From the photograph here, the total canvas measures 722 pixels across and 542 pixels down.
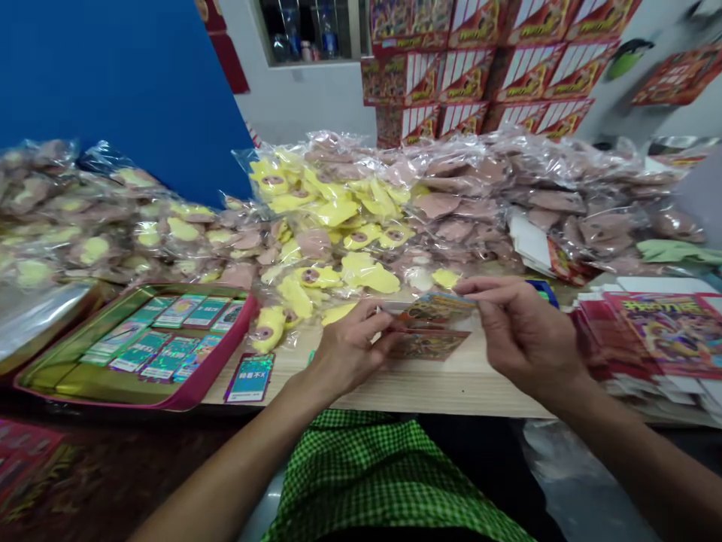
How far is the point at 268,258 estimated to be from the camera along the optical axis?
1.785ft

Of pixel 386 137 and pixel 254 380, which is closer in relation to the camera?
pixel 254 380

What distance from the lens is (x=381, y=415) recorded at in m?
0.465

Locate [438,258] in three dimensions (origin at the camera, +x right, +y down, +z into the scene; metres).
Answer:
(0.184, -0.041, 0.556)

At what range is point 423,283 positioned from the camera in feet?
1.632

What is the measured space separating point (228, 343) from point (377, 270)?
1.031 ft

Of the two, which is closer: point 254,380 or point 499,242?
point 254,380

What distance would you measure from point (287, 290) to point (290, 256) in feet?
0.367

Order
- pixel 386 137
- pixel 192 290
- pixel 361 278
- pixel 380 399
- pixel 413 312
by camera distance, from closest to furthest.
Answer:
1. pixel 413 312
2. pixel 380 399
3. pixel 361 278
4. pixel 192 290
5. pixel 386 137

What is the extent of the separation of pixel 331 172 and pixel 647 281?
0.587m

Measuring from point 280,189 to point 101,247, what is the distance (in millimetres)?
411

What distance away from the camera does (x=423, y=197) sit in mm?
499

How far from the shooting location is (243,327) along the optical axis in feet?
1.374

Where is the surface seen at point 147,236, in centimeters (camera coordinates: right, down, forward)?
(-48.7, -10.3, 54.9)

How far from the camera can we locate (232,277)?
527mm

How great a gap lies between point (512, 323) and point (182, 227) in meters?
0.629

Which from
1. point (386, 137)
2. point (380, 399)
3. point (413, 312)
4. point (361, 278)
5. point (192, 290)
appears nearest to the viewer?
point (413, 312)

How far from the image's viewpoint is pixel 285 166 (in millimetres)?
477

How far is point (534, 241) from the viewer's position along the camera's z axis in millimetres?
474

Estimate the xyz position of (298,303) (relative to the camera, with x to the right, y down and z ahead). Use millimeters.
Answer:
(-111, 77, 424)

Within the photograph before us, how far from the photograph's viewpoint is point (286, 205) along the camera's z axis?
47.3 centimetres

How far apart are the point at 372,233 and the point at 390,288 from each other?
163mm

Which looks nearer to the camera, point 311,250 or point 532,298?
point 532,298
